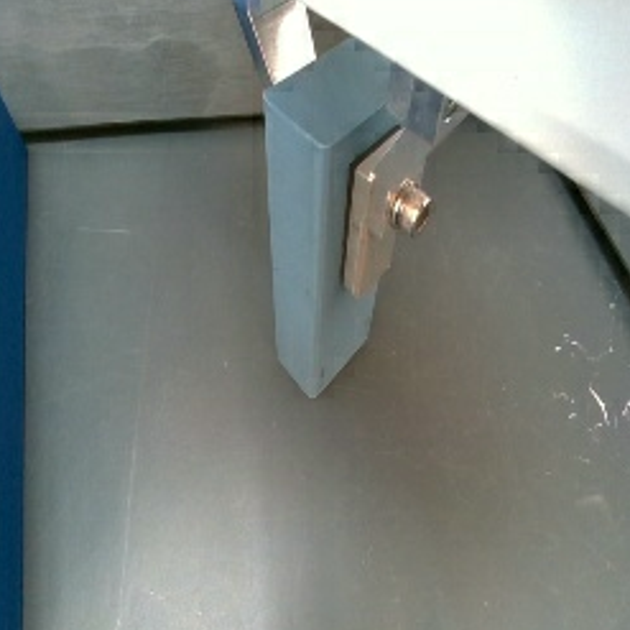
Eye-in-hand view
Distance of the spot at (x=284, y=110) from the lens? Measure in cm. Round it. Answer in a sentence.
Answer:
Seen from the camera, the spot at (x=284, y=110) lies at a depth of 12 cm.
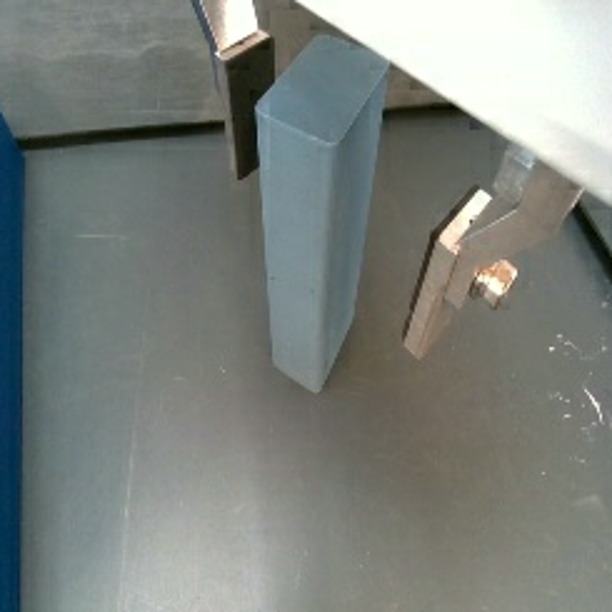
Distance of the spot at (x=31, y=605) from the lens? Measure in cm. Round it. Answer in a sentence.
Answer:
Seen from the camera, the spot at (x=31, y=605) lies at a depth of 14 cm.
